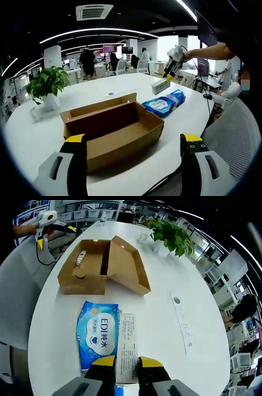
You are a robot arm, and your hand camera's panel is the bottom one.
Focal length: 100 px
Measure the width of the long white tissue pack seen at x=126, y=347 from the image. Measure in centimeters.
2.5 cm
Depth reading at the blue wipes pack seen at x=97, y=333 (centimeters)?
22.8 cm
